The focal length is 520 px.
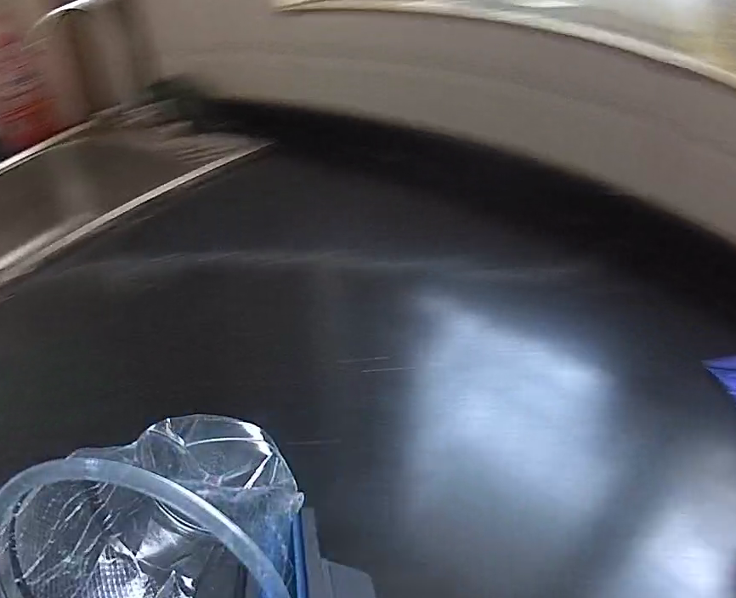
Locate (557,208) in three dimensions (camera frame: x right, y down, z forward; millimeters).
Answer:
(178, -89, 463)

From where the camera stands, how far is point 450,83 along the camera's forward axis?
1.616 ft

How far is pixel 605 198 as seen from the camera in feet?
1.425

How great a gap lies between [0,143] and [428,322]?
0.948m

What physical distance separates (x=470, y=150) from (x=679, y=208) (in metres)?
0.209

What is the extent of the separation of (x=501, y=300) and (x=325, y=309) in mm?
119

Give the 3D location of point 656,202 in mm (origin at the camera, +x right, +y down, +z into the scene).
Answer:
(256, -96, 409)

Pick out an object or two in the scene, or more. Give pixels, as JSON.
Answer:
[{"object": "crumpled clear plastic cup", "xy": [144, 533]}]

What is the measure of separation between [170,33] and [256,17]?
194mm

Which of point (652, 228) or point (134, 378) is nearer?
point (134, 378)

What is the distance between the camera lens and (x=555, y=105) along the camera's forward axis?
43.5 centimetres

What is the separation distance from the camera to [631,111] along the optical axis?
0.389 metres

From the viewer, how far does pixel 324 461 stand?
0.249 meters

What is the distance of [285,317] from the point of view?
33.9 centimetres

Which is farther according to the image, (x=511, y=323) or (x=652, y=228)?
(x=652, y=228)

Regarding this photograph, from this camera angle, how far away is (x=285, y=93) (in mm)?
633

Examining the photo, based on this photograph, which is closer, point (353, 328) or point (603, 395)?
point (603, 395)

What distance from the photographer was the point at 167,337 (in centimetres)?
32.9
